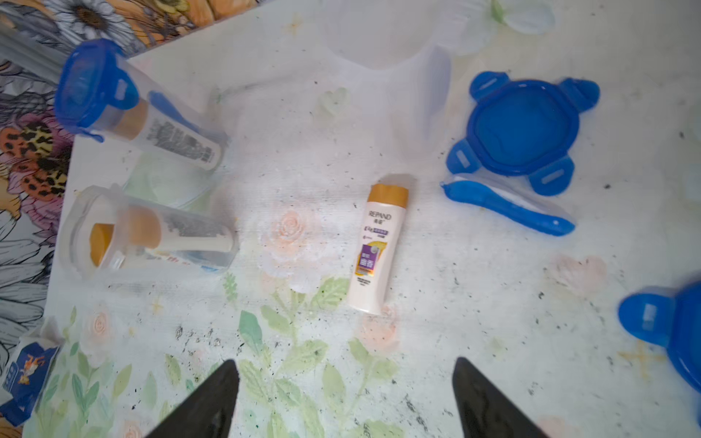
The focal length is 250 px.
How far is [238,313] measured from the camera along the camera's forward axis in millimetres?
313

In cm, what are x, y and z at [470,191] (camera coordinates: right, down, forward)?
(11.7, -3.2, 22.6)

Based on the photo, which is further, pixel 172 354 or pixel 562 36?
pixel 172 354

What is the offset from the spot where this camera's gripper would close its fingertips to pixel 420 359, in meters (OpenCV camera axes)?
(0.073, 0.066, 0.140)

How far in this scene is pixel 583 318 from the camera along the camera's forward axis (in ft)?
0.65

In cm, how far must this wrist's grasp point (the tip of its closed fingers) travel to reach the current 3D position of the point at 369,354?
17.4

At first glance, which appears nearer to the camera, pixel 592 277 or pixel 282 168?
pixel 592 277

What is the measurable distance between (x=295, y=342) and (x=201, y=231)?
16.0cm

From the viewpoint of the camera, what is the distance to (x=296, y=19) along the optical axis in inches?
13.61

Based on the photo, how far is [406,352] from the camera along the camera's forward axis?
240 mm

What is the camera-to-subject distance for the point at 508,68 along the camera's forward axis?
0.24 meters

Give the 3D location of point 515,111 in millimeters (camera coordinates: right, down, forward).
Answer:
(161, -102, 229)

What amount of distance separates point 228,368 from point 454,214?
0.22 metres

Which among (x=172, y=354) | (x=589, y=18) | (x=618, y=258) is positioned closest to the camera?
(x=618, y=258)

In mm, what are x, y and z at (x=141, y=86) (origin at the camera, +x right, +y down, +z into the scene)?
(-205, -134, 248)

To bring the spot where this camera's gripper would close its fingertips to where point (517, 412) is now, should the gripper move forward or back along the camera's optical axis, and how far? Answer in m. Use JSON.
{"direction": "back", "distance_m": 0.028}

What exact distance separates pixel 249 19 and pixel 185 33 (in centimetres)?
18.1

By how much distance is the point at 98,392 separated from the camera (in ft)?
1.26

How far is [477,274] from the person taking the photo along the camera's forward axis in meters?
0.23

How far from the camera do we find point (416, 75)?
274 millimetres

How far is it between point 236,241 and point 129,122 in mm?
160

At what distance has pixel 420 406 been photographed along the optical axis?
9.08 inches

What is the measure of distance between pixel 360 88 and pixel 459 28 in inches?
4.63

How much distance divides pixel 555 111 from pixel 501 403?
248 millimetres

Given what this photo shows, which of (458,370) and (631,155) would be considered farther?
(631,155)

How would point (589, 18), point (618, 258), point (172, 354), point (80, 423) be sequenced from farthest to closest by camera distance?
point (80, 423), point (172, 354), point (589, 18), point (618, 258)

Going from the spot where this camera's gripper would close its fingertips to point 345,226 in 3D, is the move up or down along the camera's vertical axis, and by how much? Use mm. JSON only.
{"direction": "up", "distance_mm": 53}
